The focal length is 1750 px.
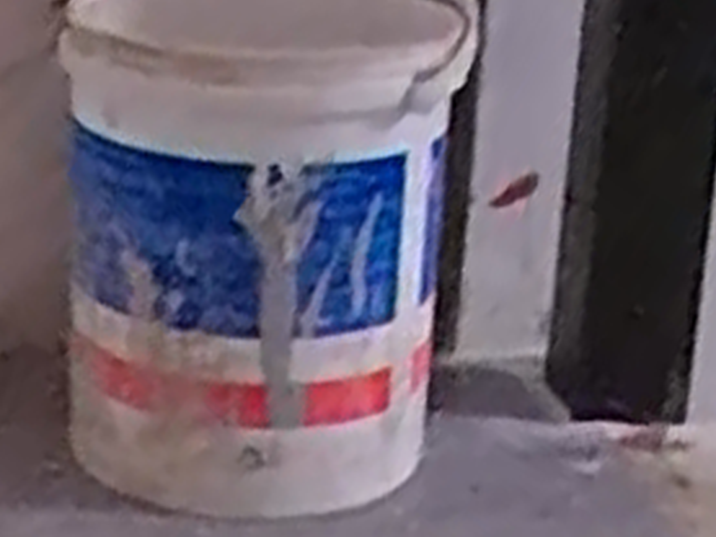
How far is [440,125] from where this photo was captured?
0.785 meters

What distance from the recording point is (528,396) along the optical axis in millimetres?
971

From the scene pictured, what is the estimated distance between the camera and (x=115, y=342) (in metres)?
0.785

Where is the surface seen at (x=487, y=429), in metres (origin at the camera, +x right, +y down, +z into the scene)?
(0.063, 0.078, 0.858)

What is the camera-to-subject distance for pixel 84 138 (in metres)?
0.759

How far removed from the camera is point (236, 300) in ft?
2.470

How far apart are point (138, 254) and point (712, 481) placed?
37.0 cm

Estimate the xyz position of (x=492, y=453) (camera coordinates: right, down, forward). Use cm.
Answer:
(6.4, 8.8, 84.2)

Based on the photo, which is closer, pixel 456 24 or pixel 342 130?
pixel 342 130

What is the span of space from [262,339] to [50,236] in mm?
190

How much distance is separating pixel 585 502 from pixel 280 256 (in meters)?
0.187

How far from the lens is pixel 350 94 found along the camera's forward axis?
2.361 feet

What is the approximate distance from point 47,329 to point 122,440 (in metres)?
0.131

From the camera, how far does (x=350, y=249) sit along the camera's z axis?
76.7cm

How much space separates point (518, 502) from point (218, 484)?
0.148 metres

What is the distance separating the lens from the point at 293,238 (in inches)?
29.46

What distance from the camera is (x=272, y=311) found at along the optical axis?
760mm

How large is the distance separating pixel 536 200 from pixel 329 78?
339 mm

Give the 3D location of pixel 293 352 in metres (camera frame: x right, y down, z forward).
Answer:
(-0.028, 0.037, 0.766)
